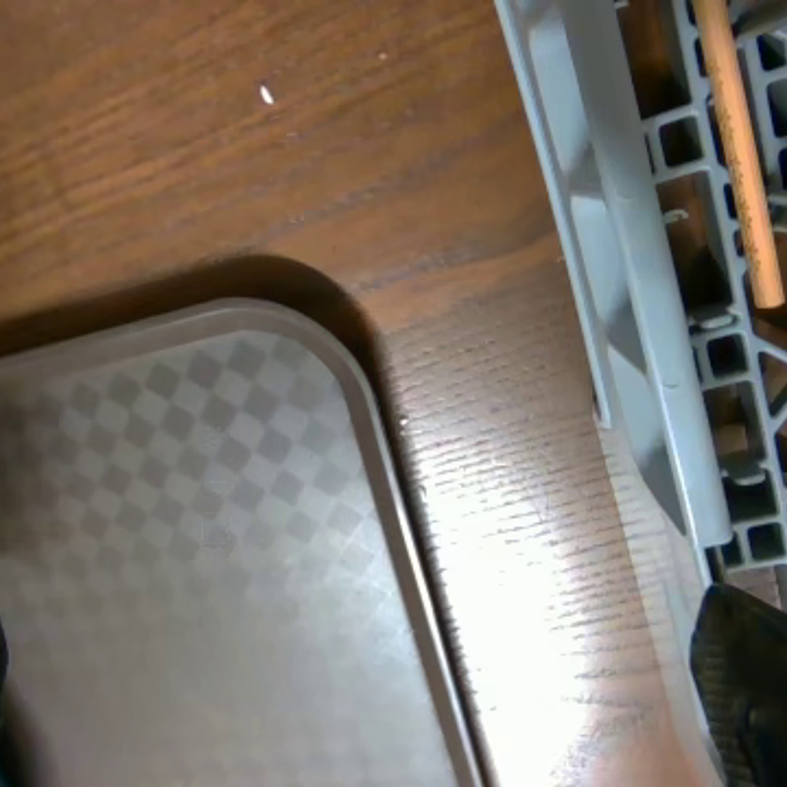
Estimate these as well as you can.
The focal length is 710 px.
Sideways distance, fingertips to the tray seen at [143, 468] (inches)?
3.1 in left

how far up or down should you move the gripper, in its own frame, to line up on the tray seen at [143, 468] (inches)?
3.1 in down

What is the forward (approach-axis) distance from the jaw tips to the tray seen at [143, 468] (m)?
Approximately 0.178 m

